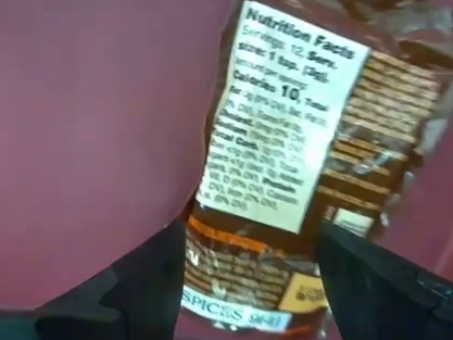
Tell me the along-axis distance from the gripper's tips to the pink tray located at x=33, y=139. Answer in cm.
About 2.1 cm
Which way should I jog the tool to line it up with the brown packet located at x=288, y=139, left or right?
Right
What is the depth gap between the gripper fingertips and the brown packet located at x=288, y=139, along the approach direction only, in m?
About 0.010 m
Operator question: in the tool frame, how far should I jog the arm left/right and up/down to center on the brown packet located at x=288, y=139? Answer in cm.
Right by 1.1 cm / up by 2.8 cm
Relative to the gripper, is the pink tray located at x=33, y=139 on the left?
Yes
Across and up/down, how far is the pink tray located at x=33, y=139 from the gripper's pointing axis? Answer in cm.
Left by 7.5 cm / up by 2.6 cm
